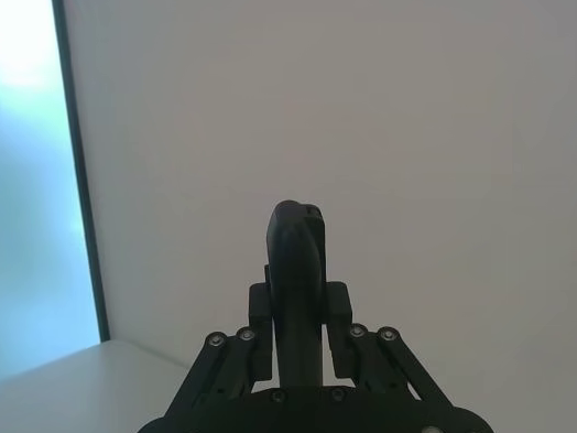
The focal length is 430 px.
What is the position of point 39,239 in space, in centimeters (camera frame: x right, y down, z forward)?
(-54.8, 5.1, 93.5)

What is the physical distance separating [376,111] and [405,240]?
0.483ft

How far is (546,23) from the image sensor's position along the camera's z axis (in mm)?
363

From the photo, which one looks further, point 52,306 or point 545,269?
point 52,306

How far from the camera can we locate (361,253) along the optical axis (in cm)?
52.5

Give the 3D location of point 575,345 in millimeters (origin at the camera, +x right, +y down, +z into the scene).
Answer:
(259, 116, 390)

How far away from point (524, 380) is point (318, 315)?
37.1cm

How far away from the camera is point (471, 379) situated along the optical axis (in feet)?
1.513

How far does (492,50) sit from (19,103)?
88.1 cm

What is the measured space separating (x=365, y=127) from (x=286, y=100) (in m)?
0.121

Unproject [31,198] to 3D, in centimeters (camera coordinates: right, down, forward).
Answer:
(-55.2, -3.8, 91.4)

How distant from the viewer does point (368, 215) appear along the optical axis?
0.511 meters

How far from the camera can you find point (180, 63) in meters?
0.678

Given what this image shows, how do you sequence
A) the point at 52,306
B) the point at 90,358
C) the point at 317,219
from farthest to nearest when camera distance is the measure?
1. the point at 52,306
2. the point at 90,358
3. the point at 317,219

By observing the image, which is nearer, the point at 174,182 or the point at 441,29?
the point at 441,29

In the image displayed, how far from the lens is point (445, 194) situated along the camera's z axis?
44.7 cm

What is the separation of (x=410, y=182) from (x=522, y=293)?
0.154 m

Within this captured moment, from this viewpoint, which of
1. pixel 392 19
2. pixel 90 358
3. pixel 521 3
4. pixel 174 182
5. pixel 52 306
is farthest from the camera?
pixel 52 306

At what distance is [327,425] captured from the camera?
105mm

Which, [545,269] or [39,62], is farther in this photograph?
[39,62]

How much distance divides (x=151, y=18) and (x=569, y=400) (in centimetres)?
75.4

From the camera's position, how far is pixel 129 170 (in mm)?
839

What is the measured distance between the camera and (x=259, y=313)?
0.508ft
